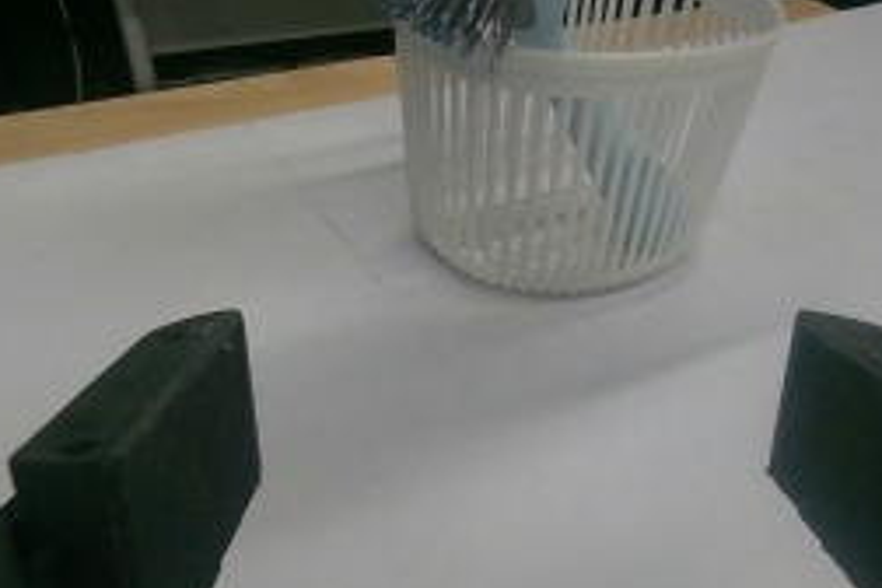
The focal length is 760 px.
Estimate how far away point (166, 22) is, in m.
1.480
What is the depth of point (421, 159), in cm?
27.9
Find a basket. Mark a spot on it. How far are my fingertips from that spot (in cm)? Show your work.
Where the fingertips would meet: pixel (513, 377), depth ≈ 10.8 cm
Basket: pixel (568, 141), depth ≈ 24.3 cm
Ahead = object depth - fingertip depth = 24.3 - 10.8 = 13.5 cm
Right of the fingertips ≈ 2.4 cm
Down from the fingertips ≈ -8.2 cm
Straight-line distance = √(ahead² + right² + down²) = √(13.5² + 2.4² + (-8.2)²) = 16.0 cm
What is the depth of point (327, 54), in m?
1.835
